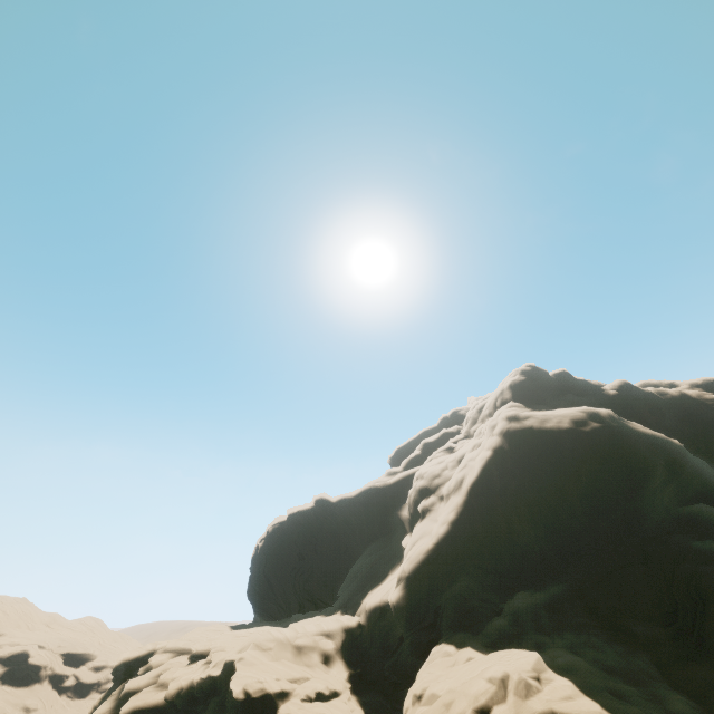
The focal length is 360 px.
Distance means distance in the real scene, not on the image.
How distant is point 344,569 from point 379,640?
60.6 ft

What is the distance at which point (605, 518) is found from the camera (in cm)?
2370

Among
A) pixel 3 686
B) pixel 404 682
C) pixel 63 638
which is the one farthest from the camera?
pixel 63 638

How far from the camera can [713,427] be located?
38.3 metres

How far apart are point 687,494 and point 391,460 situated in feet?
146

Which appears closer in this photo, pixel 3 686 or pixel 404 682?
pixel 404 682

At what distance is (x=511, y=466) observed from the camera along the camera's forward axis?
28250mm

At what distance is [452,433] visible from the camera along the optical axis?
49.4 m

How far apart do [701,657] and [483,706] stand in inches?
482

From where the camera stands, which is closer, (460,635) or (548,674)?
(548,674)

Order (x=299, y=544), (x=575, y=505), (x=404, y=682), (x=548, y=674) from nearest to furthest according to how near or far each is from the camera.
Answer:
(x=548, y=674), (x=404, y=682), (x=575, y=505), (x=299, y=544)

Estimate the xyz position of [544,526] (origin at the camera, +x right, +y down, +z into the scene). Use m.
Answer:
(12.85, 11.55, 24.41)

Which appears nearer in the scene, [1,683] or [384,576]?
[384,576]

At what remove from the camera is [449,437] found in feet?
161

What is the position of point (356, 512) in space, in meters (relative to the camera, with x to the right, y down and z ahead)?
(-0.07, 18.39, 42.19)

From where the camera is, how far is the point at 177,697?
832 inches

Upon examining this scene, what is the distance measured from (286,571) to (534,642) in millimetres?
31757

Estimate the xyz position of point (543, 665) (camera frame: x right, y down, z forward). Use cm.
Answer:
(802, 1324, 1533)

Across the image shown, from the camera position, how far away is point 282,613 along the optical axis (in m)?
42.5

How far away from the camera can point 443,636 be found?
20141 mm

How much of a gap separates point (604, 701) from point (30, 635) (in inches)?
3725

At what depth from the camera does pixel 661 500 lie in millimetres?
25125

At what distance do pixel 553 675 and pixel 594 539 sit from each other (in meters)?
11.6
